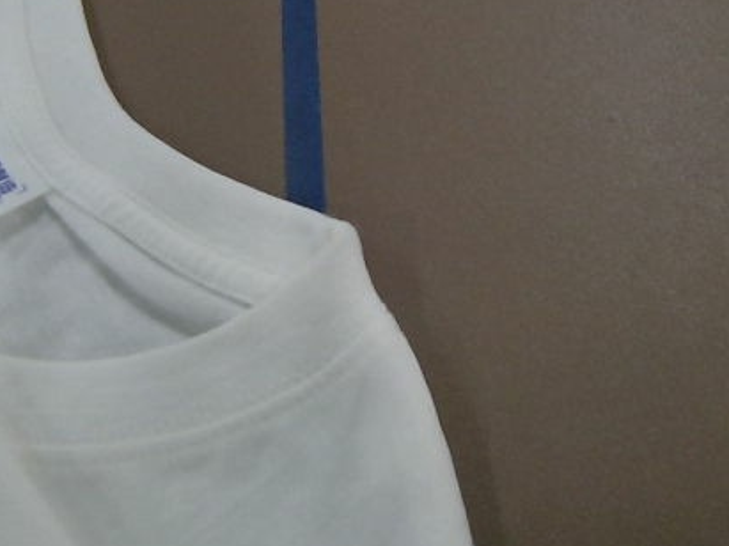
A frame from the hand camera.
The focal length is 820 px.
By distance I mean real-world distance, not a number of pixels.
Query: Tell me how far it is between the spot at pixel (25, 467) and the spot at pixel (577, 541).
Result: 123 mm
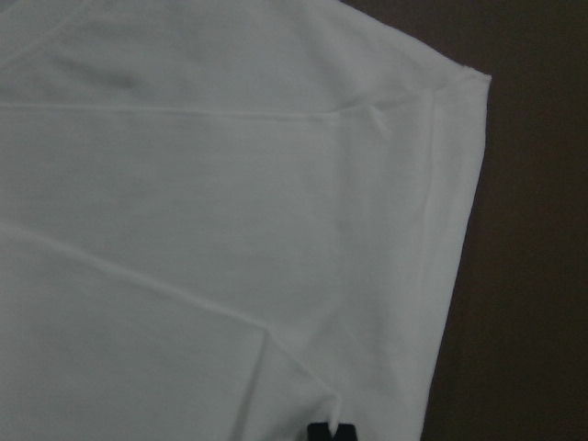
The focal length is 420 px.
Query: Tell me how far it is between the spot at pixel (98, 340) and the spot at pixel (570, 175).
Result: 231 mm
